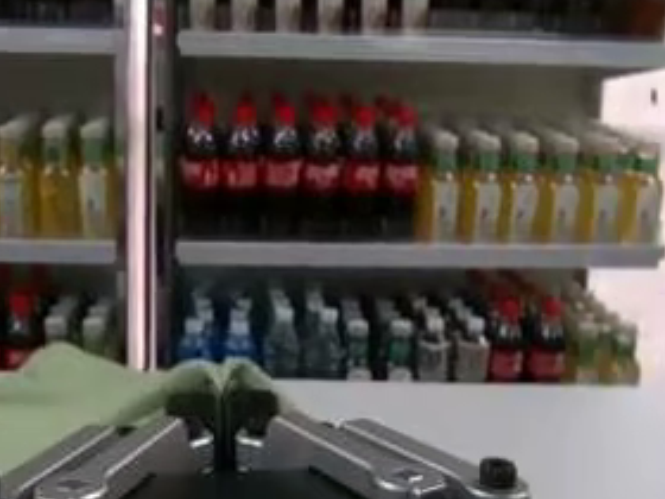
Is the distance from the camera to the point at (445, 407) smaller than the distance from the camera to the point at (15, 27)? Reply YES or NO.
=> YES
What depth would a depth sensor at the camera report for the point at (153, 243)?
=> 1.25 meters
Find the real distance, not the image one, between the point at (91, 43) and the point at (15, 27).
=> 0.13 meters
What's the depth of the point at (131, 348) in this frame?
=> 1.27 meters
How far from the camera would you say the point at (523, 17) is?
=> 1.41 meters
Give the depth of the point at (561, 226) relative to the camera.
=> 1.42 meters
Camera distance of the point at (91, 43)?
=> 1.27 meters
